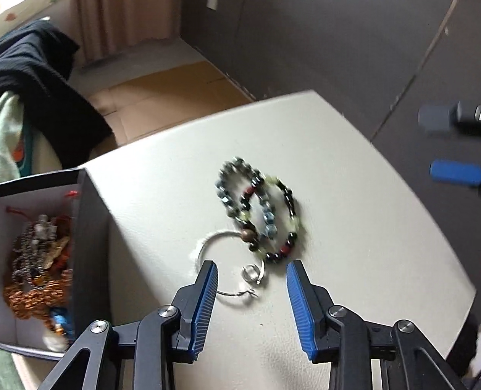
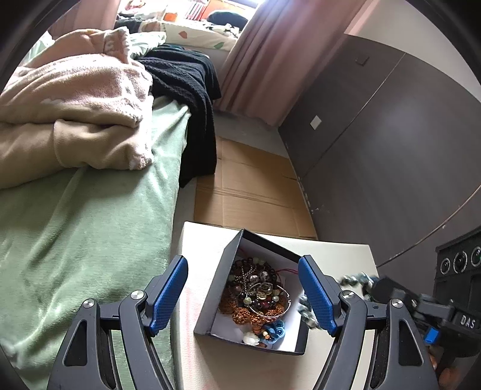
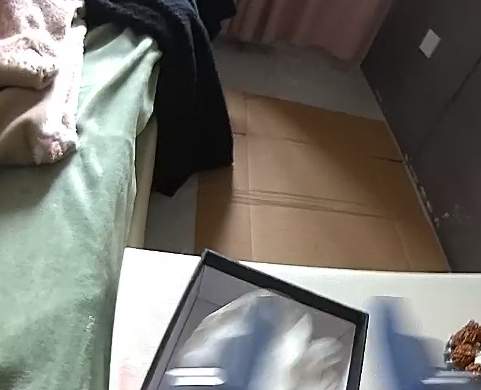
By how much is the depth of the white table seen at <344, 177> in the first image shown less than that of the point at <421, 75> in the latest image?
0.909 m

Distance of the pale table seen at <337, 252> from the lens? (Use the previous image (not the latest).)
0.328 m

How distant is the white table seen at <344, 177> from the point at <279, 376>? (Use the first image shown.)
0.193 m

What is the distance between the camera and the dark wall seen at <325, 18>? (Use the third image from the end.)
0.517 m

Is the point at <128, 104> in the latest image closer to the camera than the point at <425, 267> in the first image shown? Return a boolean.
false

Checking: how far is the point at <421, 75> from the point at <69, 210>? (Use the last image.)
1.226 m

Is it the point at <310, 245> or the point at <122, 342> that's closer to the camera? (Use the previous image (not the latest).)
the point at <122, 342>

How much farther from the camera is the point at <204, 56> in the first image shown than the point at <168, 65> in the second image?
0.803 m

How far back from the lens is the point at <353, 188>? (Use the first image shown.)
0.220 m

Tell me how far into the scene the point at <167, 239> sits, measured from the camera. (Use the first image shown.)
0.169 m

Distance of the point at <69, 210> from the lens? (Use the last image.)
0.276 m

